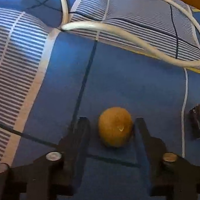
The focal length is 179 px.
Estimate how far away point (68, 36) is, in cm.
14.6
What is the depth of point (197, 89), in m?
0.162
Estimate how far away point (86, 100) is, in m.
0.136
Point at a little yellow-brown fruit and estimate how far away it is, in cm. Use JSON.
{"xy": [115, 127], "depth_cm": 11.5}
